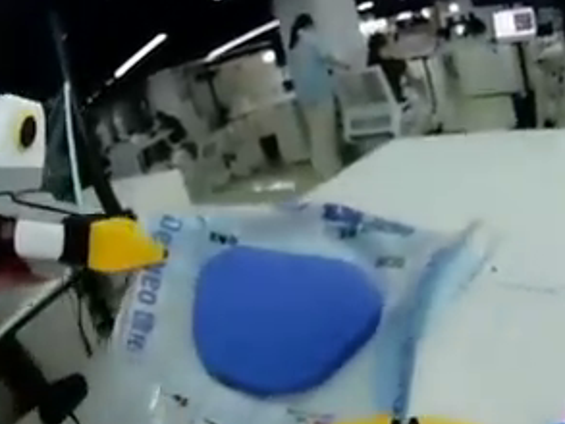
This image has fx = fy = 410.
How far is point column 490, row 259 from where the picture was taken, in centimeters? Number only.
44.6
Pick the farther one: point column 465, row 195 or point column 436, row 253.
point column 465, row 195
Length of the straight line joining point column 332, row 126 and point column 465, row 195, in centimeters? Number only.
310.3
